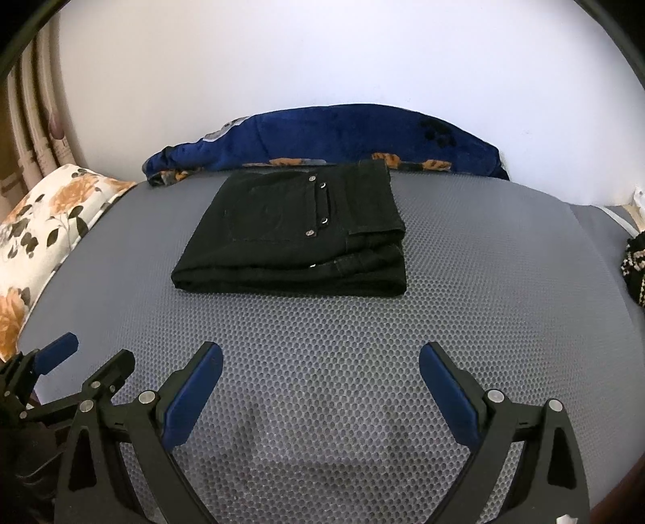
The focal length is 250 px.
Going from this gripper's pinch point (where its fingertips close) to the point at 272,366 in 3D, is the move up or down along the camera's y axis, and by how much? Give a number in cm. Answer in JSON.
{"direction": "down", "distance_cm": 4.4}

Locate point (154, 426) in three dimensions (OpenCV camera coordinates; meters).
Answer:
(-0.053, 0.049, 0.054)

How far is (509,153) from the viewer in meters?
0.393

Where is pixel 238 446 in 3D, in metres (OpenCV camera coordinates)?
(-0.064, 0.135, 0.151)

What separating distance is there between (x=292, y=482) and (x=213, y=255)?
0.747 ft

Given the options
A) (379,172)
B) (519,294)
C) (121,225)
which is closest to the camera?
(519,294)

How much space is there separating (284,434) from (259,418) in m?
0.024

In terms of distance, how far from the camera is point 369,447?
14.6cm

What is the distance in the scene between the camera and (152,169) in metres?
0.485

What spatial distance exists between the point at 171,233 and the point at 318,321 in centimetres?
29.5

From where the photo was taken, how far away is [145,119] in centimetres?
48.6

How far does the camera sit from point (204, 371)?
0.092 meters

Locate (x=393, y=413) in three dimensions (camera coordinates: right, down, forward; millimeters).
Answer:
(56, 108, 163)

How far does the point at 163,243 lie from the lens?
338 mm

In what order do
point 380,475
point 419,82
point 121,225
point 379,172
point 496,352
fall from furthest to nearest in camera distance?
1. point 121,225
2. point 419,82
3. point 379,172
4. point 496,352
5. point 380,475

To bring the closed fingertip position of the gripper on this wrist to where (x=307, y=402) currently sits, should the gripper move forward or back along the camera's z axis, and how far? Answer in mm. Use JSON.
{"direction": "forward", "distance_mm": 47}

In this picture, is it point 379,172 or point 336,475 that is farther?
point 379,172

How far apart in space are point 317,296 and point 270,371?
0.286ft

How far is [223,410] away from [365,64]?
581 millimetres

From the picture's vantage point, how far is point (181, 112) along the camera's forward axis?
18.70 inches

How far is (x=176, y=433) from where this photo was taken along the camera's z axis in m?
0.061

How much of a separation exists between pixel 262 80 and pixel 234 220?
1.203 ft

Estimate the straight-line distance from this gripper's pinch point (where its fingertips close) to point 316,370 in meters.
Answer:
0.078

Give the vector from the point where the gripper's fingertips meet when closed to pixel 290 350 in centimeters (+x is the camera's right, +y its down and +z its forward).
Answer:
(-2.8, 3.1, 7.9)

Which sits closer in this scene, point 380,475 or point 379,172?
point 380,475

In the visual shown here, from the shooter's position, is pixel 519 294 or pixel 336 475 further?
pixel 519 294

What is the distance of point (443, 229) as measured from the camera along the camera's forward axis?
302 millimetres
